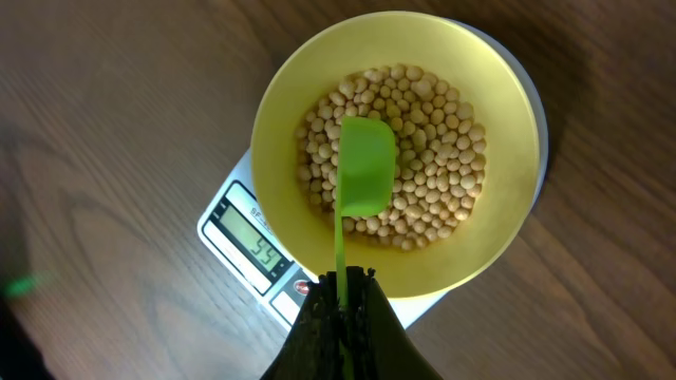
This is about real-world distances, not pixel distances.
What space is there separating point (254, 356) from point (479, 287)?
0.18 meters

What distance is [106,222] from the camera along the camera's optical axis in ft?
0.98

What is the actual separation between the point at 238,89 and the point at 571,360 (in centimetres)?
28.3

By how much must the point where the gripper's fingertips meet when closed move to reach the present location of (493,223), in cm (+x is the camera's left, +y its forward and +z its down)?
(-6.8, 5.1, -2.0)

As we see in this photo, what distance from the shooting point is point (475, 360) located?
0.22 meters

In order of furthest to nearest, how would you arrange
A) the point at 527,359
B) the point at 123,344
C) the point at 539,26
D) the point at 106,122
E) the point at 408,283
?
the point at 123,344 → the point at 106,122 → the point at 527,359 → the point at 539,26 → the point at 408,283

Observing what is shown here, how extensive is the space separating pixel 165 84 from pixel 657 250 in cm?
34.2

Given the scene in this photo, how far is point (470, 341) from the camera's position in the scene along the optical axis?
223mm

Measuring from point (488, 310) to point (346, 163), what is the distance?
0.495 feet

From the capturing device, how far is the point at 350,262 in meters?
0.17

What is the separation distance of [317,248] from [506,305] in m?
0.13

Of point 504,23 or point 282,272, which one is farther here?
point 282,272

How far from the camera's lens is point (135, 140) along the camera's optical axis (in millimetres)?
280

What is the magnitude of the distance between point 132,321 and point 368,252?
0.823 feet

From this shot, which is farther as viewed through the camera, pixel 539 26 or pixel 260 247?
pixel 260 247

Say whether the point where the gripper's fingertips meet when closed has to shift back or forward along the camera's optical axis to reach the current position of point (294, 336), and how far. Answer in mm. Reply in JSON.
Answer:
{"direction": "back", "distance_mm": 24}

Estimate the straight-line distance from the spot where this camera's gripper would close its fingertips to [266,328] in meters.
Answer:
0.19

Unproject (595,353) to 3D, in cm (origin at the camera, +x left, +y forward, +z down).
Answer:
(-15.6, 20.4, 9.9)

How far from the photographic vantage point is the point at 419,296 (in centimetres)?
14.2

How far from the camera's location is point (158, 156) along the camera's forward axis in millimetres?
276

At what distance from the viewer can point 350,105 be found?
0.17 metres

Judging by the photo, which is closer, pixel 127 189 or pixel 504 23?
pixel 504 23

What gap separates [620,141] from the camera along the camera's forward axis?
0.618 feet

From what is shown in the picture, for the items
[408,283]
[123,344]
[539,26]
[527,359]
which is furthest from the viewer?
[123,344]

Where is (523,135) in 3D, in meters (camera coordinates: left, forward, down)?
(-0.072, 0.130, -0.020)

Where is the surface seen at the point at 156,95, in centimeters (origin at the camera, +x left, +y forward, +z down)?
(14.1, 26.9, -7.3)

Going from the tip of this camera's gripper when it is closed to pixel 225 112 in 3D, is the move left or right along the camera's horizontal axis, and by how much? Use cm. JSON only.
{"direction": "left", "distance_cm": 8.1}
